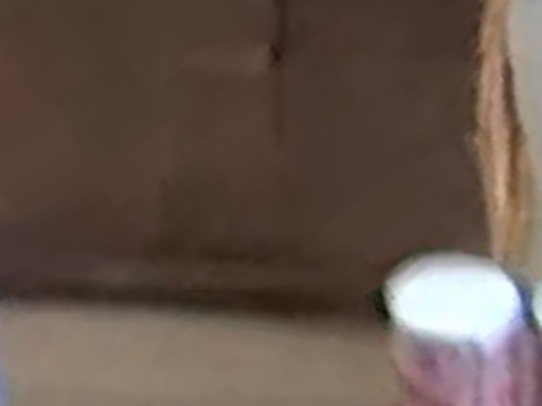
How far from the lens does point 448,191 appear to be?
96.7 centimetres

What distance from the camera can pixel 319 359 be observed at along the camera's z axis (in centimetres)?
92.9

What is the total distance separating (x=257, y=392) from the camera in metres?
0.927

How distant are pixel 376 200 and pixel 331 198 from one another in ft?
0.091

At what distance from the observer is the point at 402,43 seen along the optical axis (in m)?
0.910

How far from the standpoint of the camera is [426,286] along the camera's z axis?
0.839 meters

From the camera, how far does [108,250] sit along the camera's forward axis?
1042 millimetres

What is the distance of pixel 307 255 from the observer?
3.360ft

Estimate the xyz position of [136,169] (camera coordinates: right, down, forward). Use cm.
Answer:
(-8.1, -2.0, 101.0)

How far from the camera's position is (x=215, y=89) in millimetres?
969

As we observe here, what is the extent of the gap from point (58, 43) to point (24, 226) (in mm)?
132

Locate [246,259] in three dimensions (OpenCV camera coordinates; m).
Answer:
(-0.015, 0.035, 1.031)

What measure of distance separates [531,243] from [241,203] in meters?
0.226

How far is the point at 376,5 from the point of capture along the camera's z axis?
89.8cm

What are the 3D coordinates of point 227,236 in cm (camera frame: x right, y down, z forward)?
(-2.7, 2.0, 102.4)

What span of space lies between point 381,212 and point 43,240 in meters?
0.214

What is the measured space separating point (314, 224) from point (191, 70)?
125 millimetres
